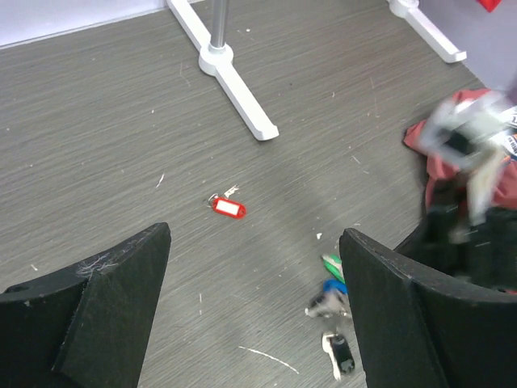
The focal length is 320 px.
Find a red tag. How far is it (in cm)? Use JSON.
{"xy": [224, 206], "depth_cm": 44.9}
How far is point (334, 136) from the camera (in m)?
0.54
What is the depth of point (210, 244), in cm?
42.8
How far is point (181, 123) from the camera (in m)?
0.50
